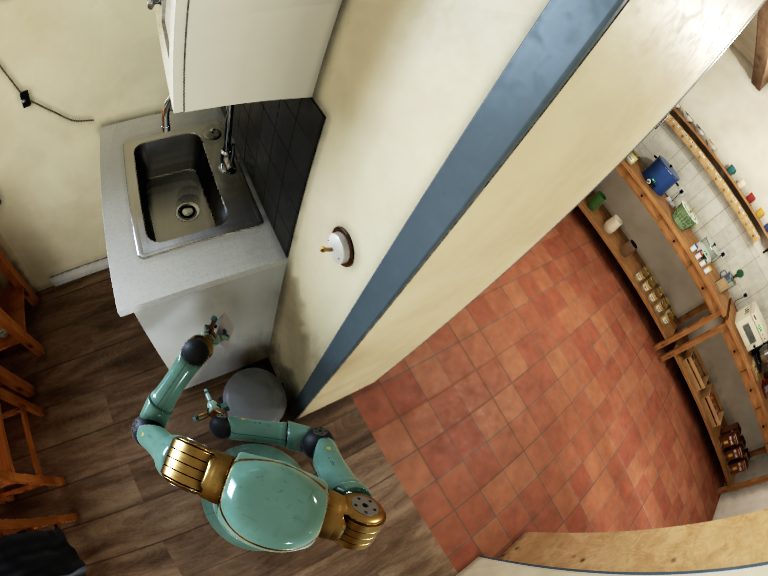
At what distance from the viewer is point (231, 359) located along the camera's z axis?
4.871ft

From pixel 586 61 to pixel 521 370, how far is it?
2256 millimetres

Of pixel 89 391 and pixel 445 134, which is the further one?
pixel 89 391

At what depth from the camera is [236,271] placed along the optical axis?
0.928 meters

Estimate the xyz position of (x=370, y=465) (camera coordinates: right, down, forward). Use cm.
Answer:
(-6.6, 87.0, 164.0)

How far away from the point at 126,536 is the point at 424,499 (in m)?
1.461

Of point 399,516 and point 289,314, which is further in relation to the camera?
point 399,516

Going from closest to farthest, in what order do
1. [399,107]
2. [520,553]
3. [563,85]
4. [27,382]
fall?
1. [563,85]
2. [399,107]
3. [27,382]
4. [520,553]

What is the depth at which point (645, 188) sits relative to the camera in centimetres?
263.1

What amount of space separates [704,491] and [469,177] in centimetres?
446.2

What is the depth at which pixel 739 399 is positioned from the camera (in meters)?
2.564

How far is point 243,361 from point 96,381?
30.72 inches

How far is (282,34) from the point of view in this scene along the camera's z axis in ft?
1.575

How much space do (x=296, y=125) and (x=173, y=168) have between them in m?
0.783

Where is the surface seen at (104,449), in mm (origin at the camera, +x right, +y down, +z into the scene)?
(-1277, 738, 1203)

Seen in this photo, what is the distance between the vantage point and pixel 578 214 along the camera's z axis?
359.5 centimetres

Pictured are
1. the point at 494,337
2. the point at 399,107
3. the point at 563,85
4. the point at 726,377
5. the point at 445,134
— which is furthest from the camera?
the point at 726,377

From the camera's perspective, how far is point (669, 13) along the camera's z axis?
0.699 feet

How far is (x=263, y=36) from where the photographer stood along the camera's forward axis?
466 millimetres

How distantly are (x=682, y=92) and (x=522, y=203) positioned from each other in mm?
400

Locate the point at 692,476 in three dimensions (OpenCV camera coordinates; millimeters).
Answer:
(3111, 1901, 2378)

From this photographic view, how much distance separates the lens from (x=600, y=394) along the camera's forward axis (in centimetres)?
241.1

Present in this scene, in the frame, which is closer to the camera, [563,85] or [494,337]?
[563,85]
